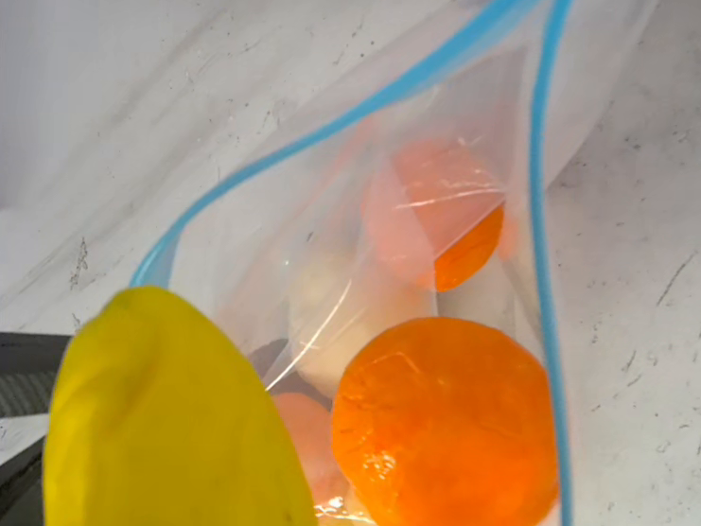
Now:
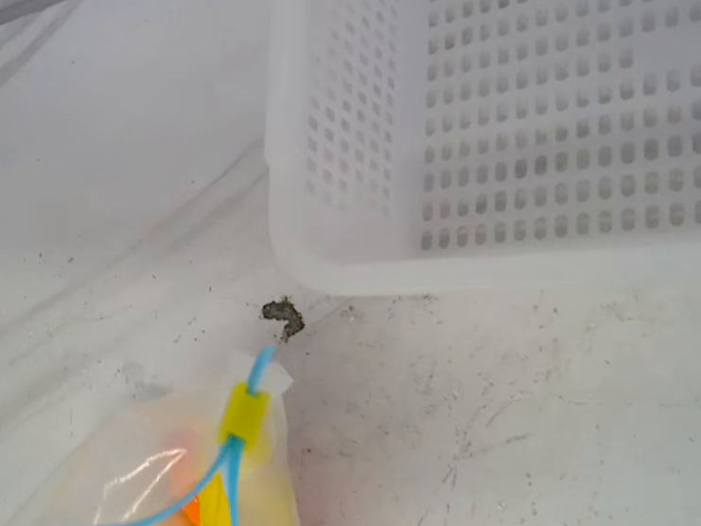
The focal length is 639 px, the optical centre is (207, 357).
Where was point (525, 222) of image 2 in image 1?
out of view
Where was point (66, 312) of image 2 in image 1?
[207, 50]
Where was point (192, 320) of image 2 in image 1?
[357, 29]
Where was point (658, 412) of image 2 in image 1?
out of view
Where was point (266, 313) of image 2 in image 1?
out of view
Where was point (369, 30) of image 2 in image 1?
out of view
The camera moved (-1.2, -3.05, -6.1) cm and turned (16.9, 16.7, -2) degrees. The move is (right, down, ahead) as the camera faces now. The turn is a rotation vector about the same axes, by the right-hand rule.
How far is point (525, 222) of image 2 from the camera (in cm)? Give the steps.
Same point in image 1: out of view, so can't triangulate
Depth by eye ≈ 33.3 cm
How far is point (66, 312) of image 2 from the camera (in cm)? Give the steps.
Same point in image 1: (207, 50)
Lens distortion: small, but non-square pixels can throw off triangulation
Depth by eye ≈ 50.6 cm
